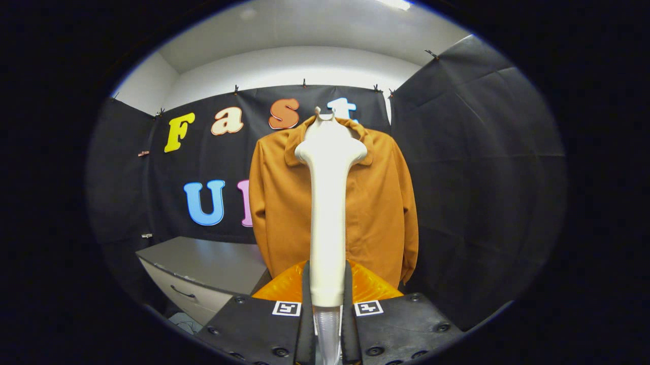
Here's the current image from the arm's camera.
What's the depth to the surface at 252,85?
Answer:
877 mm
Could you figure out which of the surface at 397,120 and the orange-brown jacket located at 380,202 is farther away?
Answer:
The surface at 397,120
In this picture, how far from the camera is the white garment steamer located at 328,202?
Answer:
131 mm
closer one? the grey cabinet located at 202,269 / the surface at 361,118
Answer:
The grey cabinet located at 202,269
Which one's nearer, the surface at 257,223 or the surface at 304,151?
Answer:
The surface at 304,151
